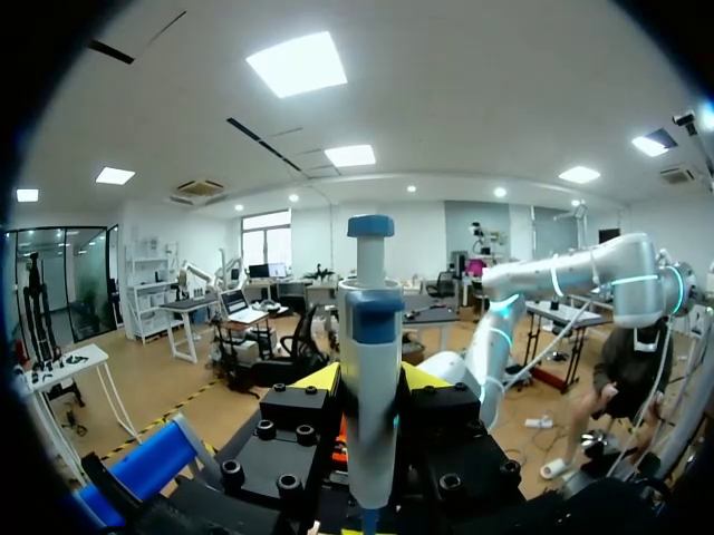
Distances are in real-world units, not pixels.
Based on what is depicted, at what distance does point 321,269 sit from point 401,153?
10.575ft

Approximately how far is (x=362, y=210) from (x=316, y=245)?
52.07 inches

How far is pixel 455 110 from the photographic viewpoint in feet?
5.664

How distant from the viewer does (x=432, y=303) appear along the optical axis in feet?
7.868

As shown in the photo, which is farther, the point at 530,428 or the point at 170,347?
the point at 170,347

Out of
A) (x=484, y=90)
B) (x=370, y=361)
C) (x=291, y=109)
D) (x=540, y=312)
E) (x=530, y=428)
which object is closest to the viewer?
(x=370, y=361)

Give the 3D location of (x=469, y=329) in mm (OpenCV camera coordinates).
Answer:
(1723, 865, 3786)

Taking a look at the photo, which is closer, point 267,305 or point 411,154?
point 267,305

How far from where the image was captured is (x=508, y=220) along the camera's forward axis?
5.001 metres

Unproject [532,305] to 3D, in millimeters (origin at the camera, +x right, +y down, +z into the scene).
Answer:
(1762, 287, 2112)

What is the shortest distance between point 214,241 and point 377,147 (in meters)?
4.630

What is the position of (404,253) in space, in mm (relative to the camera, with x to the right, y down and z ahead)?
(784, -575, 5235)

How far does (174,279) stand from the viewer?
11.744 ft

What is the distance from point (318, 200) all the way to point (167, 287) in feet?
12.106

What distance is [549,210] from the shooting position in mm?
4743

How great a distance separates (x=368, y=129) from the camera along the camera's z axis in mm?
2211

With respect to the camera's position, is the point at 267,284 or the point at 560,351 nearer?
the point at 560,351

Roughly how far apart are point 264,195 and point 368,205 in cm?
231.1

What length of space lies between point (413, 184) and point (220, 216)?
4.587m

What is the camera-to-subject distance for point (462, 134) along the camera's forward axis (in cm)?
217.5

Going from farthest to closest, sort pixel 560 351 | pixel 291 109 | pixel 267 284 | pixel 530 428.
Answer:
pixel 267 284 → pixel 560 351 → pixel 291 109 → pixel 530 428

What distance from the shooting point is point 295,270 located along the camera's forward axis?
5.357m

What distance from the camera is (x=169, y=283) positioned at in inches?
132.93
